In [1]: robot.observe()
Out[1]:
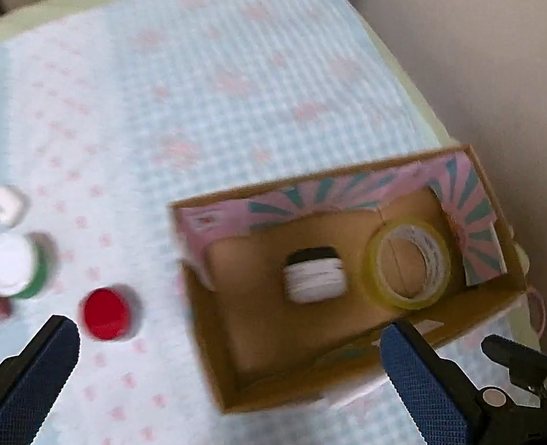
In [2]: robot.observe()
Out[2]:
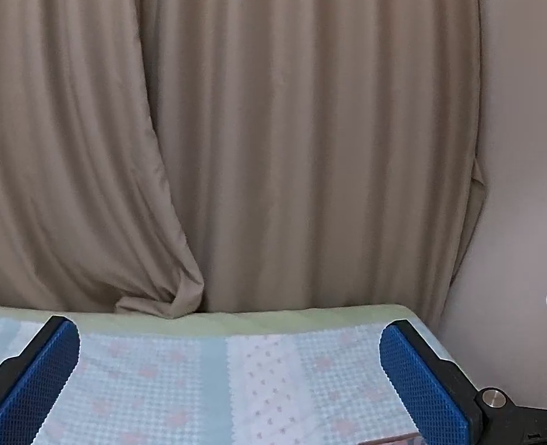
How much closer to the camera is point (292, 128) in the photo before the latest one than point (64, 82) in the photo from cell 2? 242 mm
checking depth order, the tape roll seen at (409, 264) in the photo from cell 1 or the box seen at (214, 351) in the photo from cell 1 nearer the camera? The box
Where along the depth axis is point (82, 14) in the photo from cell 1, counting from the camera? Roughly 495 mm
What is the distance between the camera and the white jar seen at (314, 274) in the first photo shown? Roughly 329 mm
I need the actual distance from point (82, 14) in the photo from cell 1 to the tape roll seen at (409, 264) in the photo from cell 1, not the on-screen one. Roughly 665 mm
